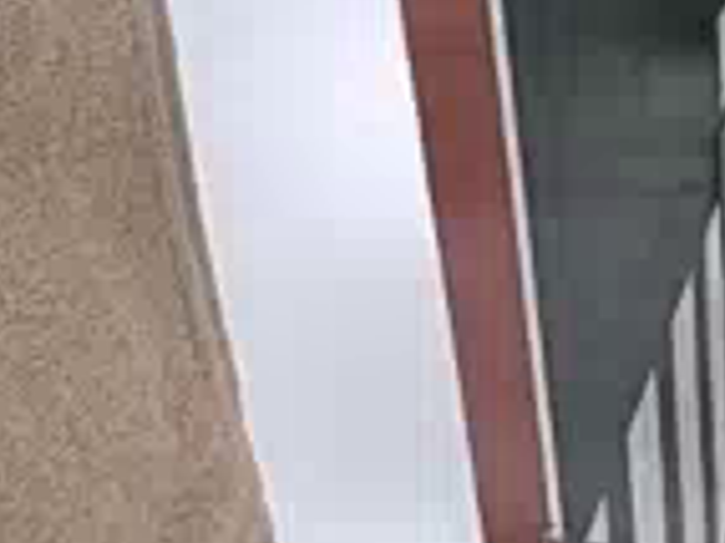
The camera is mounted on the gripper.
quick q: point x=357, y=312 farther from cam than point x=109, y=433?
Yes
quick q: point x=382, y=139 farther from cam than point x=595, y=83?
No
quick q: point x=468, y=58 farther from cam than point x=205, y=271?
Yes
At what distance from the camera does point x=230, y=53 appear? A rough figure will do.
About 33 centimetres
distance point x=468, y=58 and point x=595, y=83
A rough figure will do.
About 118 centimetres
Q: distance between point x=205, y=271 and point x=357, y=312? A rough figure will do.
About 13 centimetres
